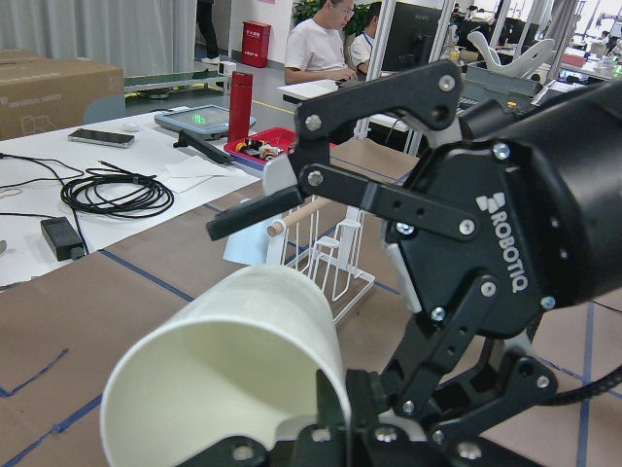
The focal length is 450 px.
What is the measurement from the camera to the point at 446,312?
0.182 m

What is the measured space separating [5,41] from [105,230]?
3.094 m

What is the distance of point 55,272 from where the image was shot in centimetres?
65.1

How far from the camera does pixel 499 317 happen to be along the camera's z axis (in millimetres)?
183

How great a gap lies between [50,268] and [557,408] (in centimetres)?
80.9

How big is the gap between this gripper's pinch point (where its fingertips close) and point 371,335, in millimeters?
499

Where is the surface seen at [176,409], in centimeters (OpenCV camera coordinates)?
(-5.1, 6.5, 16.9)

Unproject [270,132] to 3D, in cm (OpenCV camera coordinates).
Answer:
(-14.1, -33.9, 148.7)

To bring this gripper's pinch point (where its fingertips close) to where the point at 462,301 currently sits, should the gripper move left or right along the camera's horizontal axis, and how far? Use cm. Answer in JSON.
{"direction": "right", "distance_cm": 4.6}

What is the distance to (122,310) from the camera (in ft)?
1.991

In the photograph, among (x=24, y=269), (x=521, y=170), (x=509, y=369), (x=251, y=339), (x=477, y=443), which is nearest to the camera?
(x=477, y=443)

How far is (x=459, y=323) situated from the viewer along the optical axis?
0.178m

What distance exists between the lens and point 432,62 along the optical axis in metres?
0.164

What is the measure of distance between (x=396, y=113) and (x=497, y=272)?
7.4 centimetres

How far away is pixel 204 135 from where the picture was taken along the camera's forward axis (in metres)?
1.381

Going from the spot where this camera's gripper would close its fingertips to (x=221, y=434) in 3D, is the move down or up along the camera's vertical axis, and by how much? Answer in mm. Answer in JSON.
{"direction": "down", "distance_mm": 20}

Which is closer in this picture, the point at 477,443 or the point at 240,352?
the point at 477,443

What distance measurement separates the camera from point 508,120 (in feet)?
0.699

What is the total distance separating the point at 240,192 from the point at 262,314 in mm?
848

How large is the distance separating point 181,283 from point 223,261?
0.290ft

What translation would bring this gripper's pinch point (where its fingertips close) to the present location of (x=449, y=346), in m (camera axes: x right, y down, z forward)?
(0.043, -0.012, 0.024)

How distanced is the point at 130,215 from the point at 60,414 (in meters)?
0.562

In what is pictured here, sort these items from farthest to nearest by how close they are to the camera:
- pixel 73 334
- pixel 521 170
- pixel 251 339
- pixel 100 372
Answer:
1. pixel 73 334
2. pixel 100 372
3. pixel 251 339
4. pixel 521 170

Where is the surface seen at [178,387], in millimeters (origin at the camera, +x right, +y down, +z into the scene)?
(-52, 58, 173)

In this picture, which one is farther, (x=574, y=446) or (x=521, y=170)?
(x=574, y=446)

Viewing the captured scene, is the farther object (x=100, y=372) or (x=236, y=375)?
(x=100, y=372)

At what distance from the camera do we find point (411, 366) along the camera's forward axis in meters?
0.188
